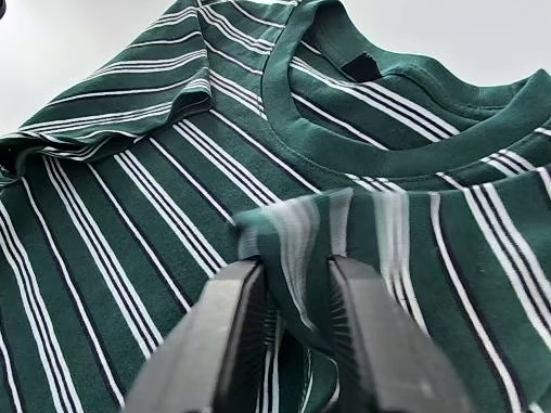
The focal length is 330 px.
sensor-to-point at column 161, row 274 distance - 15.1 cm
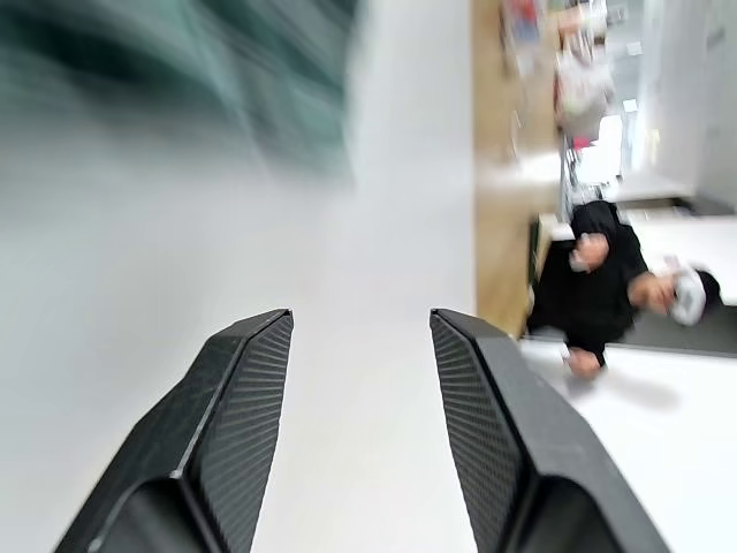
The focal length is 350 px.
sensor-to-point at column 438, row 330 distance - 9.4 cm
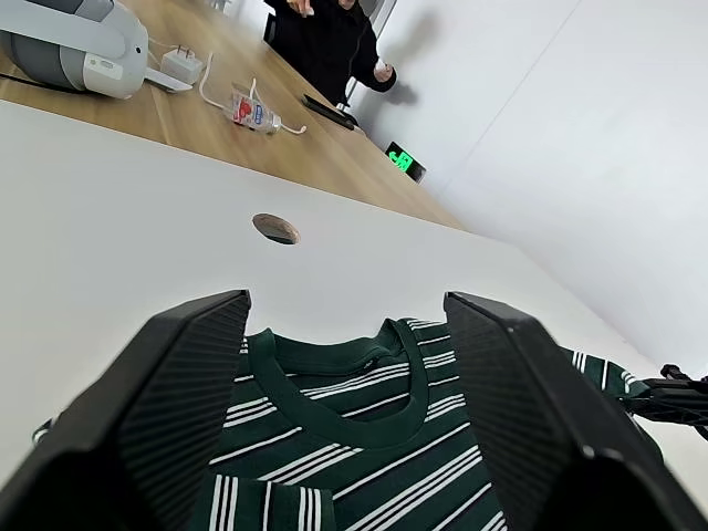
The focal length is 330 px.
sensor-to-point at column 99, row 336 distance - 16.7 cm
